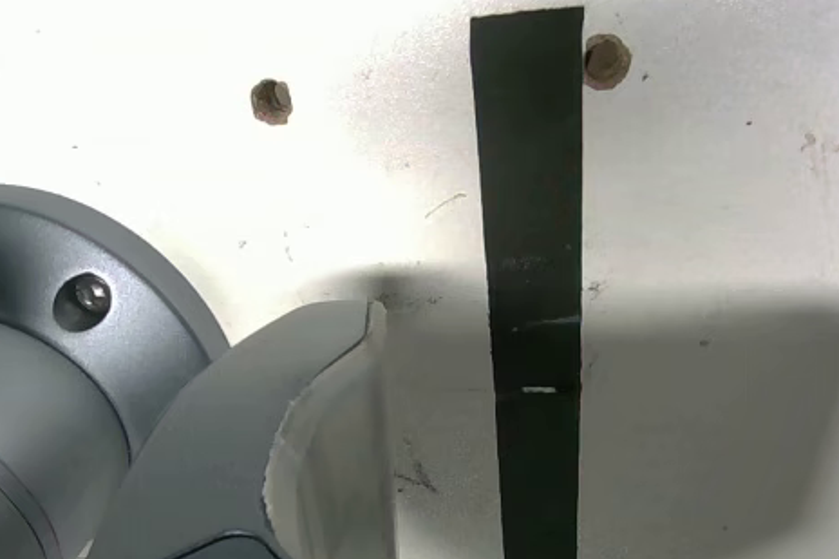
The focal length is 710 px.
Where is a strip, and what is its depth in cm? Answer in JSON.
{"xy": [534, 284], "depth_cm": 15.3}
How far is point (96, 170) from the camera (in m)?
0.157
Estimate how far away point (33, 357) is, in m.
0.154
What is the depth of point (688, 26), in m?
0.122
